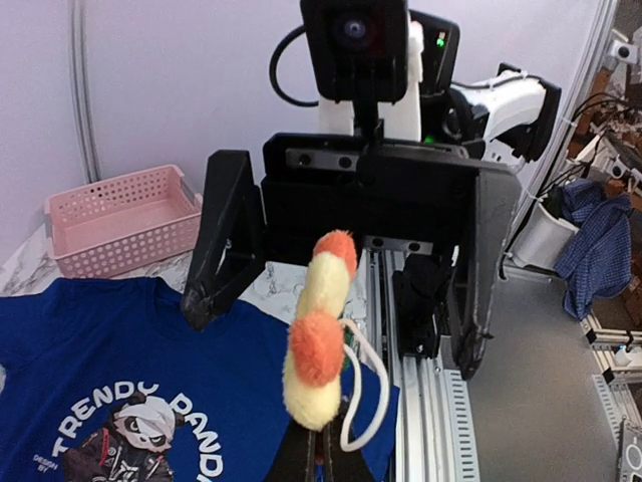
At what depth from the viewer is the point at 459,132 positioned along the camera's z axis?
23.3cm

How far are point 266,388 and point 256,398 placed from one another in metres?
0.020

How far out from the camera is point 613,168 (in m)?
0.594

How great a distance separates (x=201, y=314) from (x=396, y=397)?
0.416 metres

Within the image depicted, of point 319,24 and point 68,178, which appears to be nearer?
point 319,24

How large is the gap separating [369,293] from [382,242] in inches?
18.41

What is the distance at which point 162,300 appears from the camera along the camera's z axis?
498 mm

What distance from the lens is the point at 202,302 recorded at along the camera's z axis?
120 mm

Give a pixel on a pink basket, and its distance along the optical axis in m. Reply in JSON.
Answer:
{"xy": [121, 215], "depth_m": 0.649}

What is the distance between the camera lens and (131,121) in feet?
2.160

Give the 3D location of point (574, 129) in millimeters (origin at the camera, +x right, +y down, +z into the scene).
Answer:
(516, -214, 531)

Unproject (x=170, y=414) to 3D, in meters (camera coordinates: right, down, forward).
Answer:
(-0.186, 0.225, 0.364)

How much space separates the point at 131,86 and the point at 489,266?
75.5 centimetres

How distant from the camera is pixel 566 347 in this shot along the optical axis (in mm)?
569

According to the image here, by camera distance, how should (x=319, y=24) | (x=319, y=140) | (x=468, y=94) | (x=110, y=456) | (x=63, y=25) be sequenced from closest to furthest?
1. (x=319, y=24)
2. (x=319, y=140)
3. (x=468, y=94)
4. (x=110, y=456)
5. (x=63, y=25)

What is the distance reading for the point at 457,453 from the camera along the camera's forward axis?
0.389 metres

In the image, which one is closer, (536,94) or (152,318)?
(536,94)

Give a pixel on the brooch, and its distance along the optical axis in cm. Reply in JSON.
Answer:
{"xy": [319, 342], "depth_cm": 7.1}

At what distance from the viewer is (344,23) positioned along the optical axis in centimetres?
10.2
